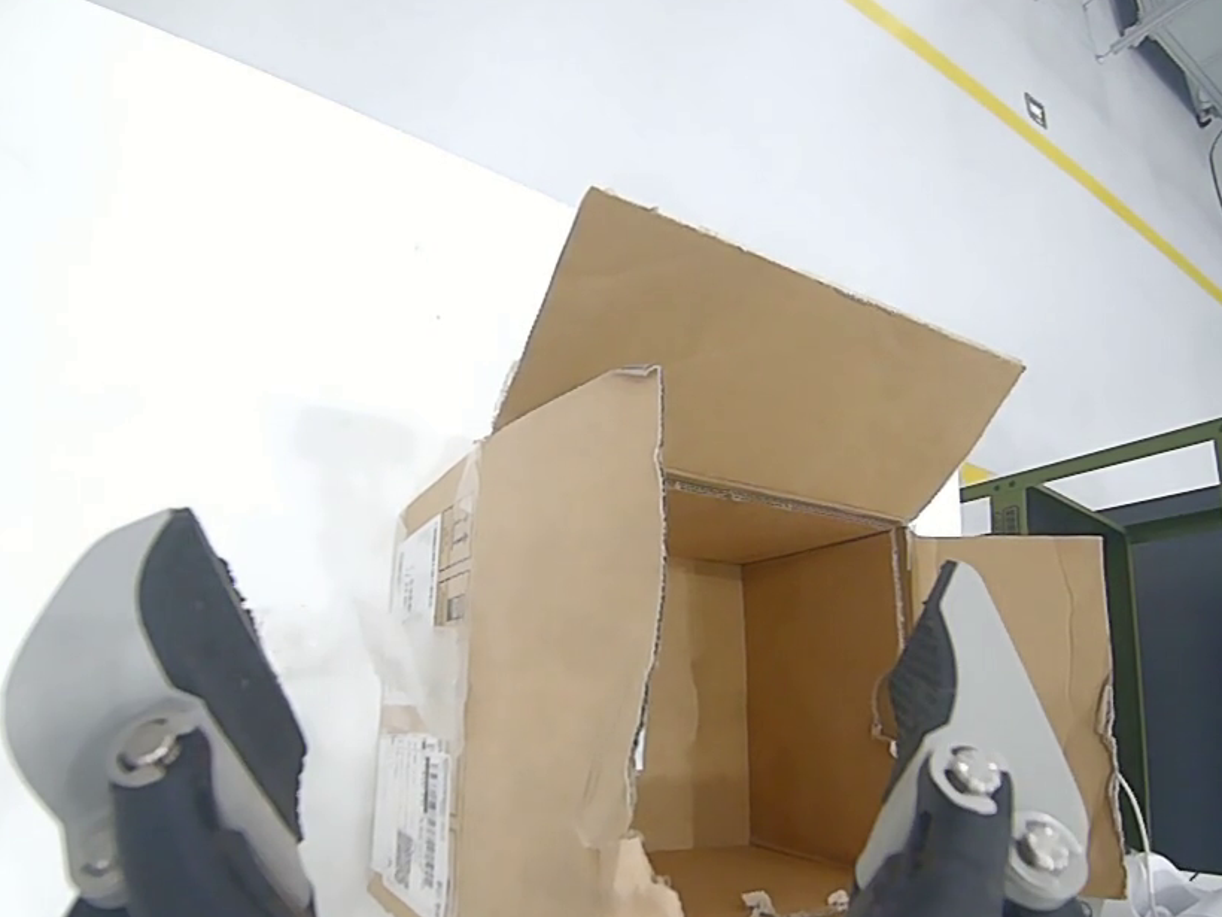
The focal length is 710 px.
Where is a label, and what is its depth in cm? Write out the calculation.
Pixel: (416, 765)
Edges: (410, 906), (413, 733)
Span in pixels = √((413 - 410)² + (906 - 733)²) = 173 px
Real span ≈ 8.5 cm
Depth = focal length · real span / span in pixels = 710 · 8.5 / 173 = 34.9 cm
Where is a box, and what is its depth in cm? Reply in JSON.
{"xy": [654, 601], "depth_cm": 22.4}
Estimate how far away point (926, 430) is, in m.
0.42
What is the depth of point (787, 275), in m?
0.32
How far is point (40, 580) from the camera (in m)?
0.37
